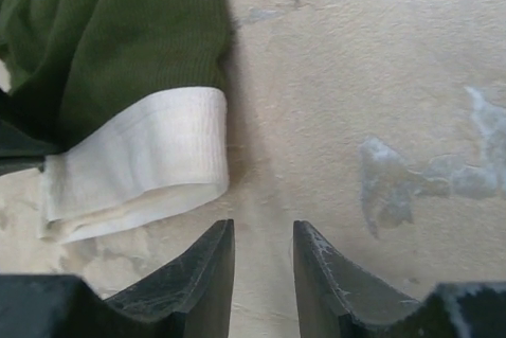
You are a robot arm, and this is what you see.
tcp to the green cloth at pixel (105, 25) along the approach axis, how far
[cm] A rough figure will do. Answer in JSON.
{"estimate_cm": 9}
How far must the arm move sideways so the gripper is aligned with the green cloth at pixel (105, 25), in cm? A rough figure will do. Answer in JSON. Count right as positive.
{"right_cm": -7}
